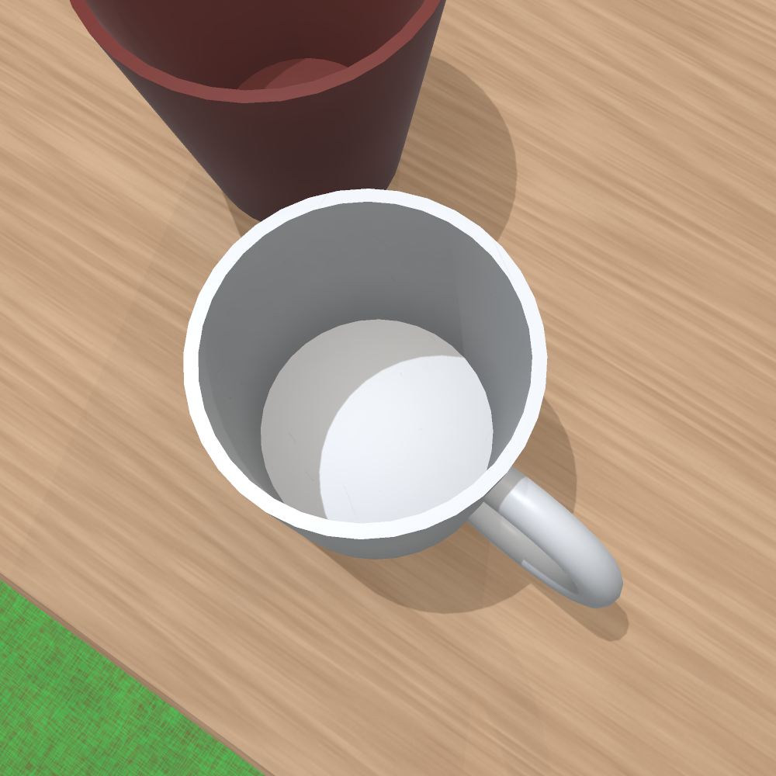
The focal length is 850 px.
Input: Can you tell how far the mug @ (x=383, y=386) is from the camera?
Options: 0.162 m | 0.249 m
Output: 0.249 m
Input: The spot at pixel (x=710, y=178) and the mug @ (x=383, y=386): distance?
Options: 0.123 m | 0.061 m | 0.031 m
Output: 0.123 m
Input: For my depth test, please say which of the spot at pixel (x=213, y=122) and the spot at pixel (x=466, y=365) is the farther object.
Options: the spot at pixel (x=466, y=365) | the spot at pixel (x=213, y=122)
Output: the spot at pixel (x=466, y=365)
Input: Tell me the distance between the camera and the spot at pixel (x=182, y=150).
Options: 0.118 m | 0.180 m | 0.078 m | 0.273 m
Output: 0.273 m
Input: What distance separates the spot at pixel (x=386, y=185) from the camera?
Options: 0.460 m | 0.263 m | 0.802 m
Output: 0.263 m
